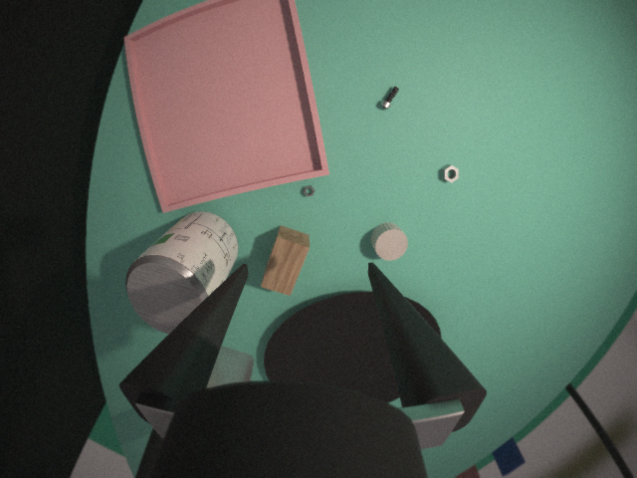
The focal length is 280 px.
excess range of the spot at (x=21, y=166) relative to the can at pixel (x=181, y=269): 11 centimeters
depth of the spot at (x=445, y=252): 30 centimeters
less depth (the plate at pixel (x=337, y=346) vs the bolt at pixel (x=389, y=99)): the bolt
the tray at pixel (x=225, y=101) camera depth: 23 centimeters
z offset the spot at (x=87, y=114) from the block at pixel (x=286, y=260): 16 centimeters
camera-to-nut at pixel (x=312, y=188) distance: 26 centimeters
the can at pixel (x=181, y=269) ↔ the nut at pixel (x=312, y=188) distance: 14 centimeters
